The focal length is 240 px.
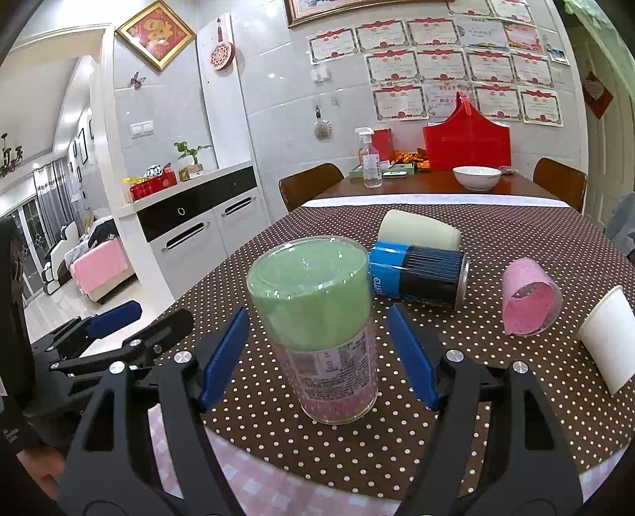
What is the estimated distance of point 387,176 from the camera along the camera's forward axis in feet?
3.067

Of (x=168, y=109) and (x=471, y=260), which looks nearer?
(x=471, y=260)

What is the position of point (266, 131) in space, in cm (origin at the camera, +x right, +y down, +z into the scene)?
(-33.6, -74.0, 143.3)

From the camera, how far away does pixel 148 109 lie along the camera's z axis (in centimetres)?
107.6

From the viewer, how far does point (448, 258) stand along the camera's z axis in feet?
0.748

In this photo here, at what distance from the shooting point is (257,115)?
55.23 inches

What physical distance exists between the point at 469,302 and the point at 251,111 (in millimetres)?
1629

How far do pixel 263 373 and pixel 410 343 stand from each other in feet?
0.590

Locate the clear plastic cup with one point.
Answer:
(318, 318)

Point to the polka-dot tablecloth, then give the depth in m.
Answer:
(496, 238), 0.349 m

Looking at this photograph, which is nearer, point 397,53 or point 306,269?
point 306,269

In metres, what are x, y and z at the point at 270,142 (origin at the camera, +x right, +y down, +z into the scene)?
(-0.311, -0.668, 1.459)

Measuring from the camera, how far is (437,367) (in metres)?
0.067

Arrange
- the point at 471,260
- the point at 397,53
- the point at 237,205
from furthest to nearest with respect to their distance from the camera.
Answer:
the point at 237,205 → the point at 397,53 → the point at 471,260

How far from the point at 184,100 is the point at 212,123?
291 mm

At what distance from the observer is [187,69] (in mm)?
1259

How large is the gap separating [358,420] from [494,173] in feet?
2.652

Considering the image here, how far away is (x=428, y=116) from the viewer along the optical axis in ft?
3.377

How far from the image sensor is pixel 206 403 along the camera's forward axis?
0.060 meters
